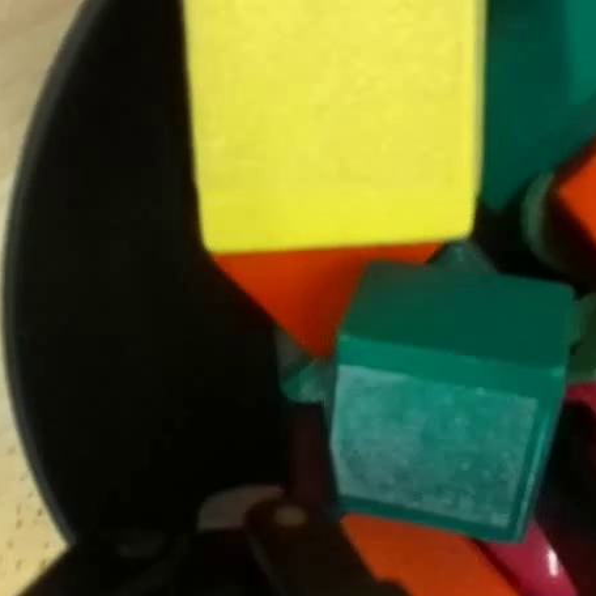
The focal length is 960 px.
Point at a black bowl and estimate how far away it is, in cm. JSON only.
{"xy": [157, 335], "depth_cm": 16.6}
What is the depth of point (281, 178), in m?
0.125
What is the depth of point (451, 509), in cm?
14.8
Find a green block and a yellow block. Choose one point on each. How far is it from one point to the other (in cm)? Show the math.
Green block: pixel (459, 335), depth ≈ 13.9 cm
Yellow block: pixel (336, 41), depth ≈ 11.8 cm
Offset across the image ≈ 3.9 cm
Depth offset = 13.9 - 11.8 = 2.1 cm
Straight-line distance = √(offset across the image² + depth offset²) = √(3.9² + 2.1²) = 4.4 cm
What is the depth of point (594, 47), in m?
0.147
